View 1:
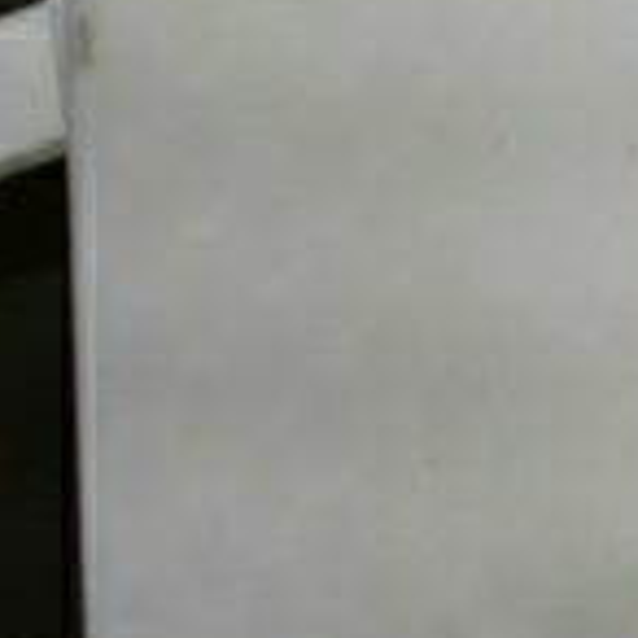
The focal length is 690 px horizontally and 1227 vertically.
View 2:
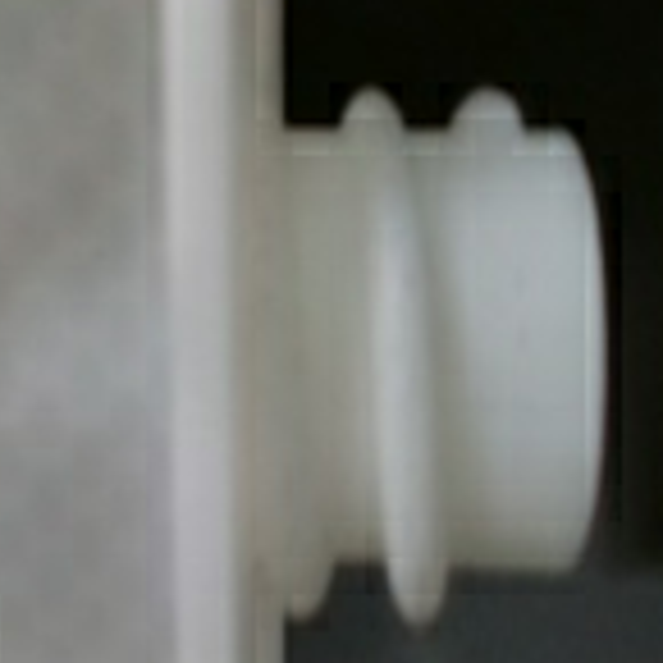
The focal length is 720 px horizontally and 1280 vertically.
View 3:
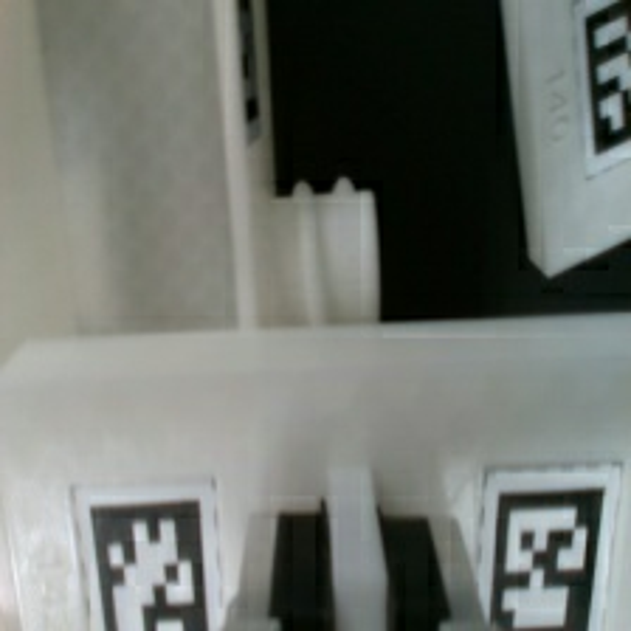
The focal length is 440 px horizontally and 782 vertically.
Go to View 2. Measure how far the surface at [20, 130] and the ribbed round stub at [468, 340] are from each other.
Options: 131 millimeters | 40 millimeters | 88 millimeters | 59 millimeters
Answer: 59 millimeters
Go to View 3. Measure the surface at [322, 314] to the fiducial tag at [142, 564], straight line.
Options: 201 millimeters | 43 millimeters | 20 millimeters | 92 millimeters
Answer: 43 millimeters
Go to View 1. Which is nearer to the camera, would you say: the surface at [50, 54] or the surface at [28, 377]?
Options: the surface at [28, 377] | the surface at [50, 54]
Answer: the surface at [50, 54]
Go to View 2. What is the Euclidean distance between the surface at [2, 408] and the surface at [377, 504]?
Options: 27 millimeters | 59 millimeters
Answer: 59 millimeters
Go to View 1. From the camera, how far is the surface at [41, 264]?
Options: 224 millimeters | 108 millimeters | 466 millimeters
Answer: 224 millimeters
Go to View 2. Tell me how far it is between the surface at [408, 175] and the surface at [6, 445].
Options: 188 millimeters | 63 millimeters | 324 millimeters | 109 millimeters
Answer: 63 millimeters
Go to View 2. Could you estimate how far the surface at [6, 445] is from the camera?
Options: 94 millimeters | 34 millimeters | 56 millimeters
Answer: 94 millimeters
